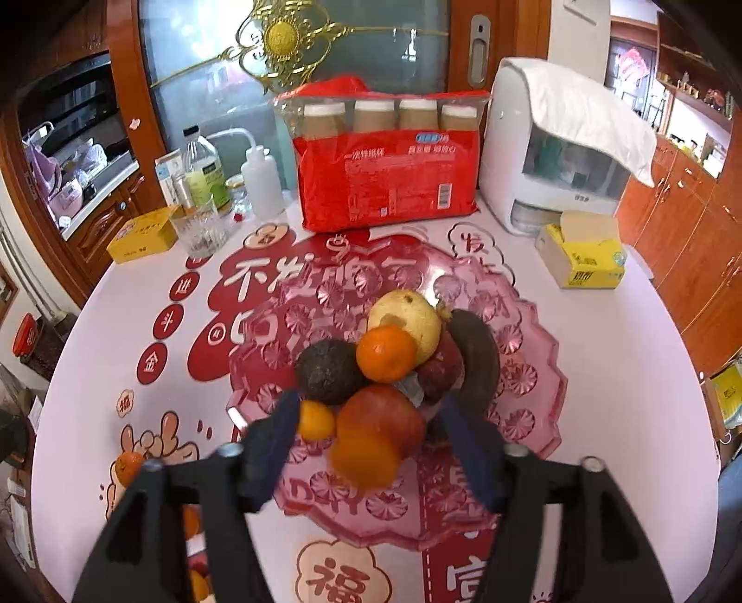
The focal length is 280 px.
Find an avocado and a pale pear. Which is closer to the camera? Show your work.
Avocado: at (327, 371), depth ≈ 21.5 cm
Pale pear: at (411, 318), depth ≈ 23.9 cm
Depths: 21.5 < 23.9
Closer to the camera: avocado
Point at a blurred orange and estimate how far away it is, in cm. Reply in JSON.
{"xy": [364, 458], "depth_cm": 16.6}
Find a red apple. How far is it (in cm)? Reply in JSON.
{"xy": [380, 415], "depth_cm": 19.0}
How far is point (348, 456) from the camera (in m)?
0.17
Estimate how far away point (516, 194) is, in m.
0.35
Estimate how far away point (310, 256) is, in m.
0.39
